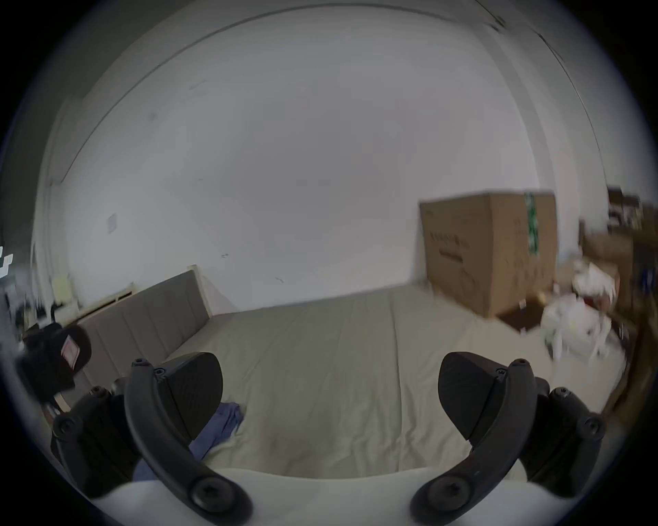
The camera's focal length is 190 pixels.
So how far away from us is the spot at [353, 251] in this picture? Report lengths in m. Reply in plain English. The spot at [353, 251] is at a depth of 1.129 metres.
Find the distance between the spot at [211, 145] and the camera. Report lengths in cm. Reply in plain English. The spot at [211, 145] sits 98.1 centimetres from the camera.
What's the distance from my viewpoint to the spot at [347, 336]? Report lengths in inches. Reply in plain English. The camera is separated from the spot at [347, 336] by 27.9 inches.
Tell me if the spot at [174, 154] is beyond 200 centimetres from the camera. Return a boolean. false
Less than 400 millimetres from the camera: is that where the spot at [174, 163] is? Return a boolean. false
